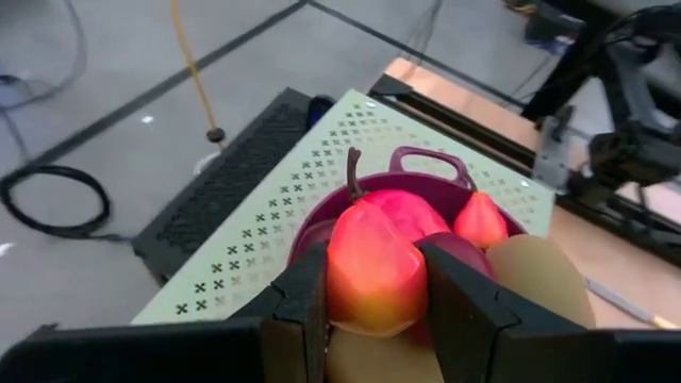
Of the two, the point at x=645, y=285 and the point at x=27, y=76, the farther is the point at x=27, y=76.
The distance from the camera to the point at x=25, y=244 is 118 centimetres.
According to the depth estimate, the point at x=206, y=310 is 21 centimetres from the camera.
